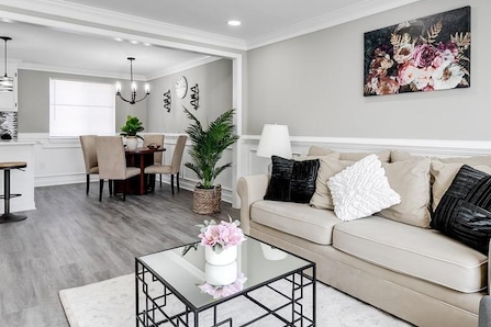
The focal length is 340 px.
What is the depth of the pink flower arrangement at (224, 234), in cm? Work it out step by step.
Edge pixels: (198, 235), (244, 235)
Actual size ≈ 22.2 cm
Size in the image = 244 - 198 = 46 px
Distance from the camera = focal length * actual size / size in the image = 340 * 22.2 / 46 = 164.1 cm
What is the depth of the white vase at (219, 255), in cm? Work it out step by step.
Edge pixels: (204, 256), (238, 255)
Actual size ≈ 15.7 cm
Size in the image = sqrt((238 - 204)^2 + (256 - 255)^2) = 34 px
Distance from the camera = focal length * actual size / size in the image = 340 * 15.7 / 34 = 157.0 cm
